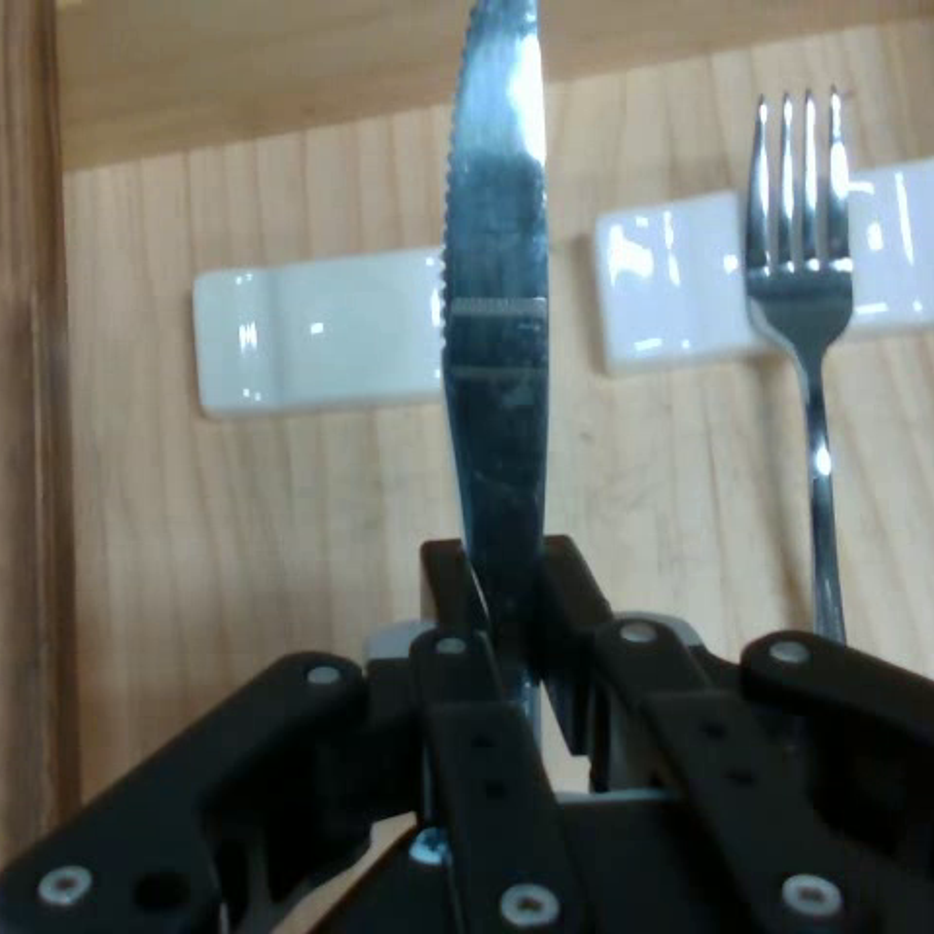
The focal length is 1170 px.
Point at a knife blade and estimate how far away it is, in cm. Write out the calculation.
Position in the image: (499, 329)
Opposite edges: (442, 313), (547, 313)
Span in the image = 547 − 442 = 105 px
Physical span ≈ 1.5 cm
Depth = focal length × physical span / span in the image = 1170 × 1.5 / 105 = 16.7 cm
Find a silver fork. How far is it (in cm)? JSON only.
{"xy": [804, 215], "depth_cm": 31.5}
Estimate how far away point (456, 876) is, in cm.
9.8
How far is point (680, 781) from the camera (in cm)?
11.0
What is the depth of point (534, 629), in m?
0.185
